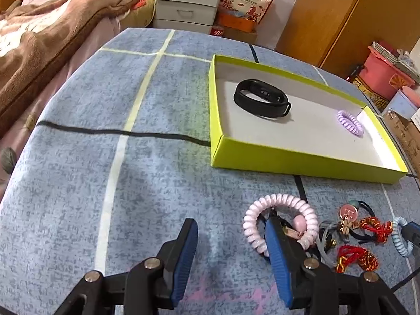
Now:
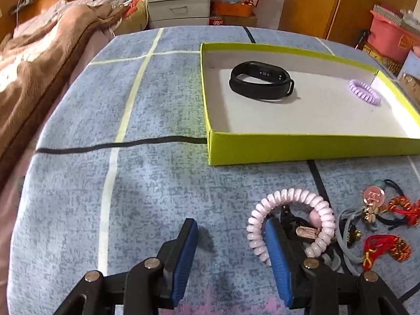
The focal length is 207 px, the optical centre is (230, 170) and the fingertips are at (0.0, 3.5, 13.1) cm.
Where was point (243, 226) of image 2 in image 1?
[238, 222]
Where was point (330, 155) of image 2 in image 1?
[314, 174]
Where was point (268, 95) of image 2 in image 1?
[266, 113]
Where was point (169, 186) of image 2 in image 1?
[174, 178]
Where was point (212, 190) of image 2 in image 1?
[213, 188]
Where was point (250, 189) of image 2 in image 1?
[245, 192]
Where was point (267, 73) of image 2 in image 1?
[267, 93]
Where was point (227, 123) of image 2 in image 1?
[229, 131]
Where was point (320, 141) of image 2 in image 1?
[308, 160]
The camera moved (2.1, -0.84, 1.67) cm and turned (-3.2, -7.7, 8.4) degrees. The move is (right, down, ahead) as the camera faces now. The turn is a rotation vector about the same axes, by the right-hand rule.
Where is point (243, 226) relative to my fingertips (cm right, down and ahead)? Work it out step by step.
Match in image 1: (238, 222)
Lens distortion: small
Corrected for the turn = (238, 222) rotated by (3.2, 7.7, -8.4) degrees = (273, 207)
Disparity in x = 273 - 243 = 30 px
Pixels from centre = 273 - 230 = 43 px
Depth = (focal length * move right - pixels from centre * move ahead) / disparity = (207 * 2.1 - 43 * 1.67) / 30 = (434.7 - 71.81) / 30 = 362.89 / 30 = 12.1 cm
Right of the camera = (x - centre x) * depth / focal length = (243 - 230) * 12.1 / 207 = 0.8 cm
Down from the camera = (y - centre y) * depth / focal length = (226 - 170) * 12.1 / 207 = 3.3 cm
Offset = (right, down, depth) - fingertips = (0.8, 3.3, 12.1) - (0.0, 3.5, 13.1) = (0.8, -0.2, -1.0) cm
Between the fingers? yes
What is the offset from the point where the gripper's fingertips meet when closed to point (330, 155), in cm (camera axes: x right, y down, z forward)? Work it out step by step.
Match in image 1: (314, 174)
Lens distortion: too large to triangulate
Depth by eye: about 15.8 cm
Right of the camera: about 8.3 cm
Down from the camera: about -1.2 cm
Offset = (right, down, depth) - fingertips = (8.3, -1.2, 15.8) - (0.0, 3.5, 13.1) = (8.3, -4.7, 2.7) cm
Between the fingers? no
